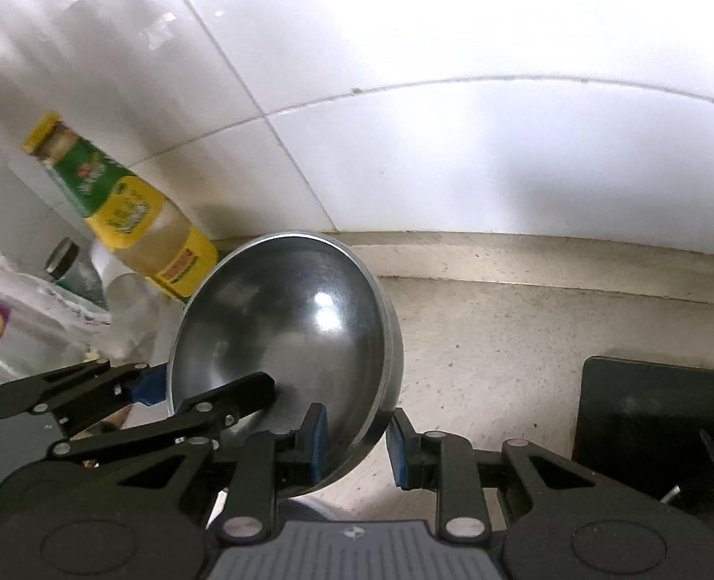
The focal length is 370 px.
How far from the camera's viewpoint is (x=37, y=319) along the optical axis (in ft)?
0.72

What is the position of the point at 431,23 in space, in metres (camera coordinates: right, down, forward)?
(0.036, -0.132, 0.149)

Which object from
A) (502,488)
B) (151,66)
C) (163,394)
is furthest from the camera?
(151,66)

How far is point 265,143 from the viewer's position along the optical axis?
253 millimetres

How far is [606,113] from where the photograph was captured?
153 millimetres

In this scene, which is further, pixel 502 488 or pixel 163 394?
pixel 163 394

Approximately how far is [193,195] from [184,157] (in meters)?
0.05

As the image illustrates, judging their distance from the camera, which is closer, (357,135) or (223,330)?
(223,330)

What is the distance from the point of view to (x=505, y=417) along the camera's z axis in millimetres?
231

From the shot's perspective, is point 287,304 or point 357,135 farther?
point 357,135

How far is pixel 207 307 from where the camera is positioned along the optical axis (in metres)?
0.17

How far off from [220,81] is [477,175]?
0.581 feet

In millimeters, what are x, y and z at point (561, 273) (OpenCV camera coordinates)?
(151, -15, 253)

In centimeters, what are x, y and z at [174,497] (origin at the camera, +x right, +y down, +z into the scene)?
(-3.4, 3.8, 5.7)

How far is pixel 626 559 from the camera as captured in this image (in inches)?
1.41

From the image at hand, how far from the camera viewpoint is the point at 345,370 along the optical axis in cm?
15.6

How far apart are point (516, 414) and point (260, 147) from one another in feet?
0.85

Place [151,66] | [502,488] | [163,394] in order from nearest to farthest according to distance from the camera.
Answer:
1. [502,488]
2. [163,394]
3. [151,66]

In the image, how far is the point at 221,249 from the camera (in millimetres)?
379

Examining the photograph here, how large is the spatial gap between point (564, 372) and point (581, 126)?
16.1 centimetres

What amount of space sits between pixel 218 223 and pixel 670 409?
0.42 metres

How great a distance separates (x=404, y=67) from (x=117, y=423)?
354 millimetres

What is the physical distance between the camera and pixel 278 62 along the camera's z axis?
19.1 centimetres
